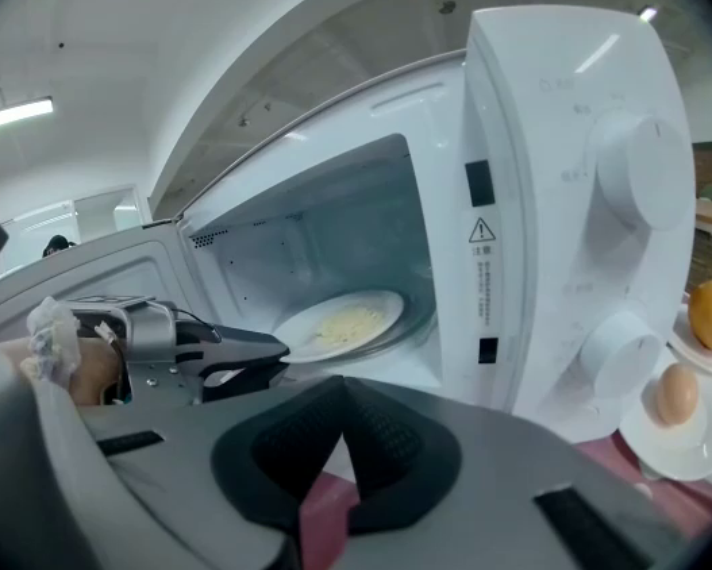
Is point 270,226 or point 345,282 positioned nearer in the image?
point 270,226

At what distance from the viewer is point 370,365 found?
187mm

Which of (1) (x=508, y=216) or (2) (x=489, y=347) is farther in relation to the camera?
(2) (x=489, y=347)

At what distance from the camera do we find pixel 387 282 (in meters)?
0.409

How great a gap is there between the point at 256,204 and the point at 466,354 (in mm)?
216

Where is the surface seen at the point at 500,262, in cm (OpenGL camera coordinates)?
(7.7, 1.1, -9.6)

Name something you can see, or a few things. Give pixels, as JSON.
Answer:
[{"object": "egg", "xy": [676, 396]}]

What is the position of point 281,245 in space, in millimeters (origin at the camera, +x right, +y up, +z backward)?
(-150, 80, -389)

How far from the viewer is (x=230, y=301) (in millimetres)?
269

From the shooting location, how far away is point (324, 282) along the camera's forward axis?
447 millimetres

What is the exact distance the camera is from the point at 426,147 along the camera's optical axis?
8.8 centimetres

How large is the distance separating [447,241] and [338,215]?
327mm

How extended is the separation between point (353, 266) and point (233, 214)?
10.98 inches

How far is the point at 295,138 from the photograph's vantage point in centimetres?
11.1

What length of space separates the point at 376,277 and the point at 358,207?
0.145 metres

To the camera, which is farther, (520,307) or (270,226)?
(270,226)

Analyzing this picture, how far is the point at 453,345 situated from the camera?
12.7 centimetres

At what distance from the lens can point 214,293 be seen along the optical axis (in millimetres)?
246
